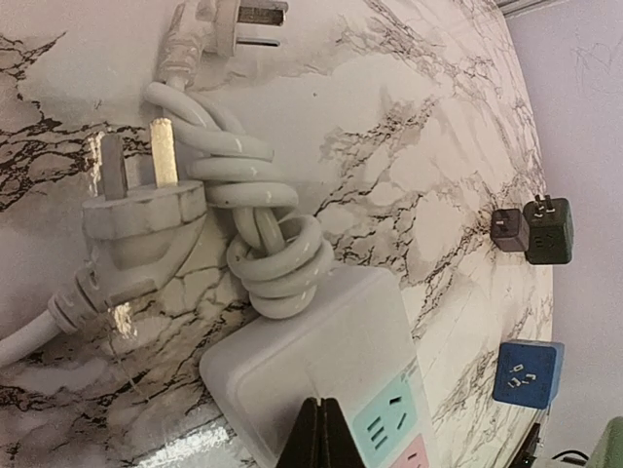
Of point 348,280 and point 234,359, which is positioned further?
point 348,280

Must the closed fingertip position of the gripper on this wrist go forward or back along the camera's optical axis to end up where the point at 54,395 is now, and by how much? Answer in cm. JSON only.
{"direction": "back", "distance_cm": 2.1}

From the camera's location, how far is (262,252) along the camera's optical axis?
103mm

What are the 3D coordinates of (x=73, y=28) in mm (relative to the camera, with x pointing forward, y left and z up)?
(76, 86, 74)

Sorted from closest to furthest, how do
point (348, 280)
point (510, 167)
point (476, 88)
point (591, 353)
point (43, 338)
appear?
point (43, 338)
point (348, 280)
point (476, 88)
point (510, 167)
point (591, 353)

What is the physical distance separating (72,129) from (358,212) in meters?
0.126

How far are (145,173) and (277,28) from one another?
92mm

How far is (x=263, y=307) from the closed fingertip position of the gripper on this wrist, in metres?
0.038

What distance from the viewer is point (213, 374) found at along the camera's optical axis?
0.294 feet

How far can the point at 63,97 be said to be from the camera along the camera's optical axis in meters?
0.077

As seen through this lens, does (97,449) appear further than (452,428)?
No

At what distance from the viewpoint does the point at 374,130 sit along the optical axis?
0.552 ft

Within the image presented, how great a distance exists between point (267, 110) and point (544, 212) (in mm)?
329

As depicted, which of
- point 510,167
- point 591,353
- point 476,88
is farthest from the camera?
point 591,353

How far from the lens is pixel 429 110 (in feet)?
0.682

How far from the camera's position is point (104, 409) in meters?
0.081

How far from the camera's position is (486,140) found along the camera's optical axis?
0.273 metres

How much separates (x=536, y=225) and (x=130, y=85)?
370 mm

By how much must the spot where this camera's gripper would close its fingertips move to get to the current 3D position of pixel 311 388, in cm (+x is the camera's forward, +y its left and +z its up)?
(0.3, 0.3, 0.7)

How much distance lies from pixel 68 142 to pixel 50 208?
0.021 meters

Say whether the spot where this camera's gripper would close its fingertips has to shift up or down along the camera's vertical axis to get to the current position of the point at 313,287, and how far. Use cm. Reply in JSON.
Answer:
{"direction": "up", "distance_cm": 3.8}

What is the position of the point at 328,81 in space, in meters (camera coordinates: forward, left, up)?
(0.149, -0.005, 0.078)

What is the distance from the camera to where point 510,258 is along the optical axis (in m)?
0.298

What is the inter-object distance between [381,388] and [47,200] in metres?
0.133

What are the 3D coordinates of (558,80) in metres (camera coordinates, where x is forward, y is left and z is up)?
(0.415, -0.413, 0.274)

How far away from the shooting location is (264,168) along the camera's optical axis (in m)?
0.091

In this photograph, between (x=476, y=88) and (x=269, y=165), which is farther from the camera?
(x=476, y=88)
